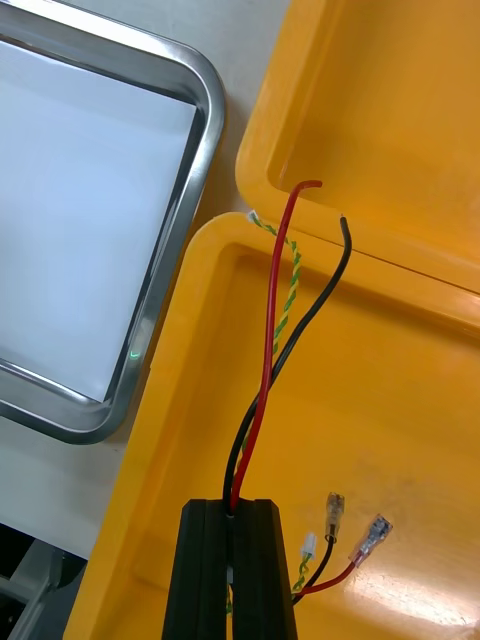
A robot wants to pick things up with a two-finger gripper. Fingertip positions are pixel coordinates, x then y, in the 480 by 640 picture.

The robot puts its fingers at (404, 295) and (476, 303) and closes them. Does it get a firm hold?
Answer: No

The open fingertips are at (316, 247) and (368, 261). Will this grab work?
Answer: Yes

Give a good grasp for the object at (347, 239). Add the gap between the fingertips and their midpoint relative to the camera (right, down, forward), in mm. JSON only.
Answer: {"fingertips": [[315, 243], [371, 259]], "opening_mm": 28, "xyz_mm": [54, -33, 189]}

